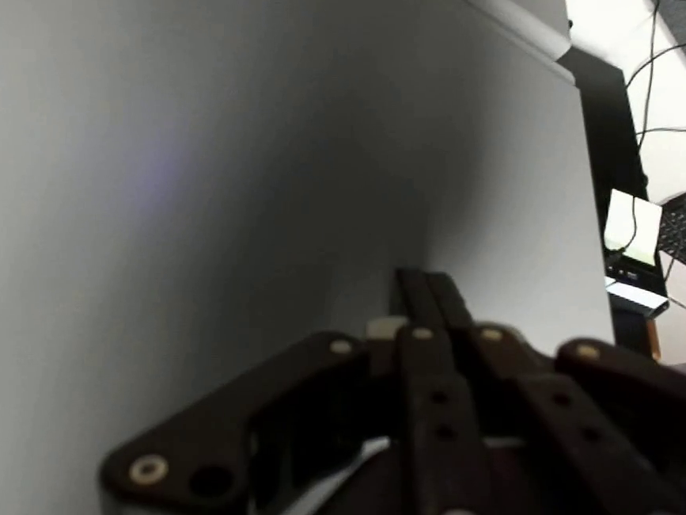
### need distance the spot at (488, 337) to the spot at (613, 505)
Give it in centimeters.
6.1 centimeters

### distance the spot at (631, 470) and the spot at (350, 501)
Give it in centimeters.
3.9 centimeters

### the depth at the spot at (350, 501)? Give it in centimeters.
8.6 centimeters

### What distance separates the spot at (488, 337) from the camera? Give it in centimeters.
13.4 centimeters

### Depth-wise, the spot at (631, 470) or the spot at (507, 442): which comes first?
the spot at (631, 470)

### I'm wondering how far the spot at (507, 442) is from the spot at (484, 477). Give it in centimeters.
2.6 centimeters

